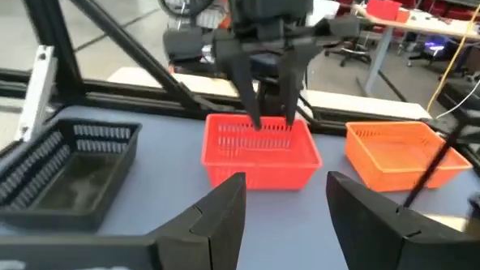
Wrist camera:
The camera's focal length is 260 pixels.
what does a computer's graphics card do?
it handles the work of drawing images and video for the screen.
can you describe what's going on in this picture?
a robot's gripper is pointed at a grey-blue tabletop with a few plastic baskets spread across it. another dark robot gripper hangs down from the top of the view, and there's a dark frame around the table. behind it you can see an indoor workspace with desks and chairs.
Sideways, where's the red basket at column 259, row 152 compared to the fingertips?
Left: 1.3 cm
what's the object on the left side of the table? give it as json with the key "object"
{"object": "black plastic basket"}
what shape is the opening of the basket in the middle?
it's roughly rectangular.
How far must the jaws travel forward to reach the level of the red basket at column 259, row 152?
28.5 cm
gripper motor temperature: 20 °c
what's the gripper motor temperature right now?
20 °c
